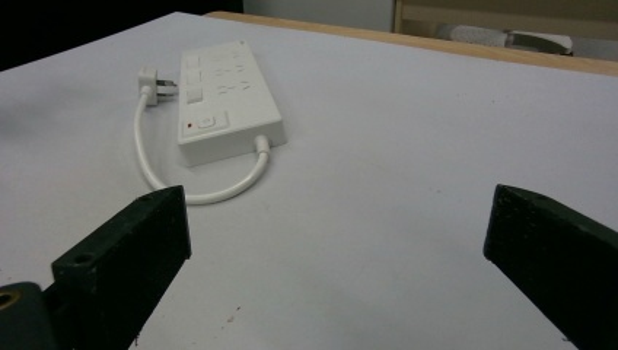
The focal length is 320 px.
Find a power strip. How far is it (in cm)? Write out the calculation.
Location: (228, 113)
Opposite edges: (179, 110), (268, 91)
Apparent size = sqrt((268 - 179)^2 + (110 - 91)^2) = 91 px
Physical size: about 8.1 cm
Distance from the camera = focal length * physical size / apparent size = 320 * 8.1 / 91 = 28.5 cm
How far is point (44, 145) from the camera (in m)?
0.31
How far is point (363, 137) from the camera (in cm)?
27.2
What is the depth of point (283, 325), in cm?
15.8
